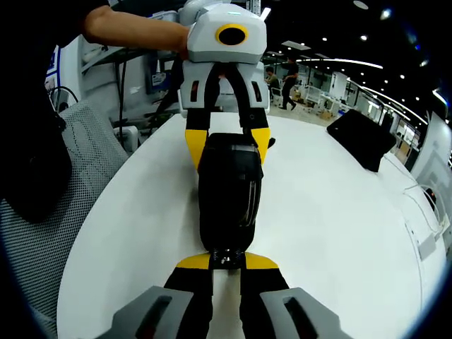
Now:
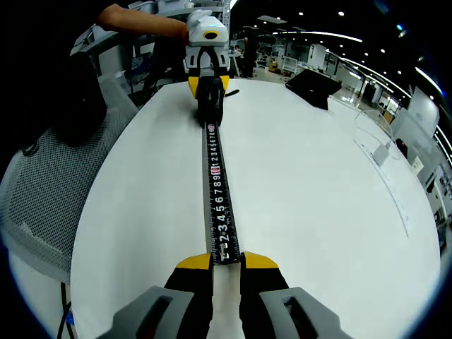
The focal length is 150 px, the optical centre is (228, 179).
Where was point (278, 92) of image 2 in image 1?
[324, 145]
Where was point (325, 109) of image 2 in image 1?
[375, 171]
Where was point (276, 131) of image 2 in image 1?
[334, 250]
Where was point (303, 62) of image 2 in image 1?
[325, 92]
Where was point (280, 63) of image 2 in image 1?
[303, 93]
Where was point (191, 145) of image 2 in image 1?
hidden
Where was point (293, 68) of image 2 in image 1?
[316, 99]
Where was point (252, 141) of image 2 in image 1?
hidden
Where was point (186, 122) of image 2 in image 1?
[185, 222]
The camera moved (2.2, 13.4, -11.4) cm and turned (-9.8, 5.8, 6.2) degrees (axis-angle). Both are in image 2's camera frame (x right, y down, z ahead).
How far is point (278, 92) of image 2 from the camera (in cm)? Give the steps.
Same point in image 1: (324, 145)
Lens distortion: too large to triangulate
Depth ~ 42.7 cm
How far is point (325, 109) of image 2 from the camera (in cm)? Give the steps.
Same point in image 1: (375, 171)
Lens distortion: too large to triangulate
Depth ~ 39.4 cm
